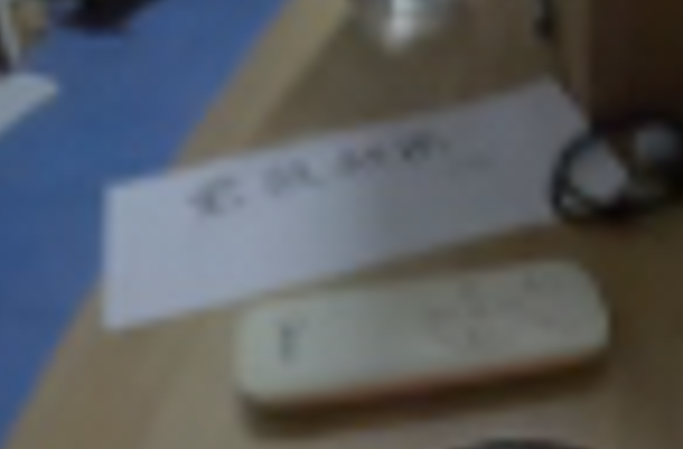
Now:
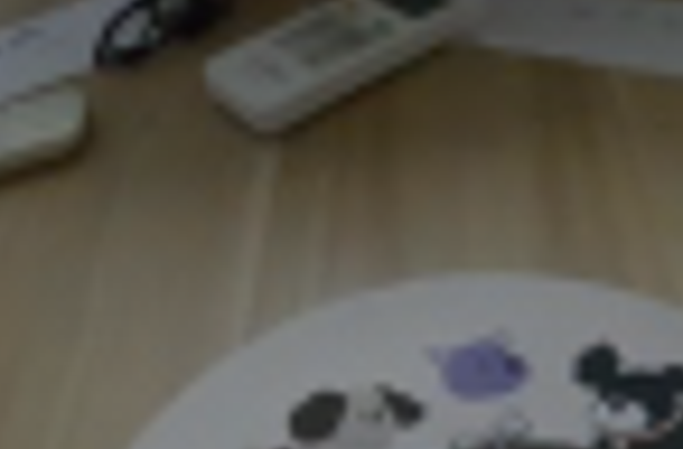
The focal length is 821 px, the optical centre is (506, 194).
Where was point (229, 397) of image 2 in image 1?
out of view
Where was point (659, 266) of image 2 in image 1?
out of view
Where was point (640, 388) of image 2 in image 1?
out of view
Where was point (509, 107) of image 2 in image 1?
out of view
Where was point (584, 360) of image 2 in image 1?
out of view
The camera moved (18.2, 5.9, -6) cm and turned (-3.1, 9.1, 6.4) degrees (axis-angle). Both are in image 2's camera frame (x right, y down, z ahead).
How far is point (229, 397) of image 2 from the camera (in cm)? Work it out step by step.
Match in image 1: out of view, so can't triangulate
Estimated depth ≈ 23.3 cm
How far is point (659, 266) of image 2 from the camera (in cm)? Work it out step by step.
Match in image 1: out of view, so can't triangulate
Estimated depth ≈ 27.9 cm
